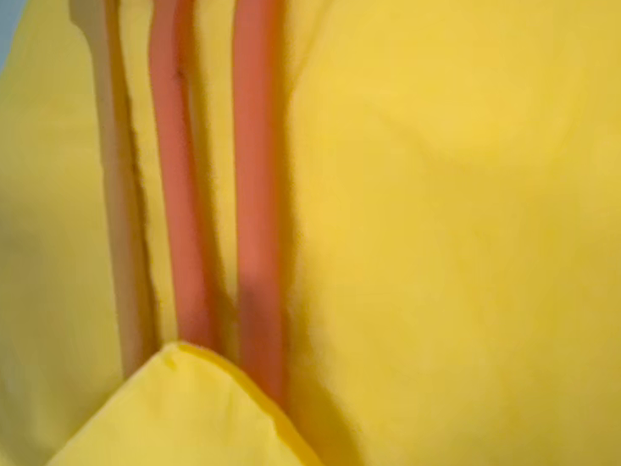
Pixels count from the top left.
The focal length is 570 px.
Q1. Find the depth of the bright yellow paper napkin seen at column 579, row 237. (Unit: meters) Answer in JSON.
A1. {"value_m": 0.072}

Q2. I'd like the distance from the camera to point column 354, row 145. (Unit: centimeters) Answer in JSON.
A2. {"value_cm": 9.2}

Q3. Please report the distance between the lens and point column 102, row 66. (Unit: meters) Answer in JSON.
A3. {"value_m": 0.125}

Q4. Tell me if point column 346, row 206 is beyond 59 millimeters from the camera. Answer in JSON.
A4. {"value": true}

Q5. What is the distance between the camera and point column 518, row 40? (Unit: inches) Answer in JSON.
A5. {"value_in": 3.0}

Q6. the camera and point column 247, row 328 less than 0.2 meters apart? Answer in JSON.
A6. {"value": true}

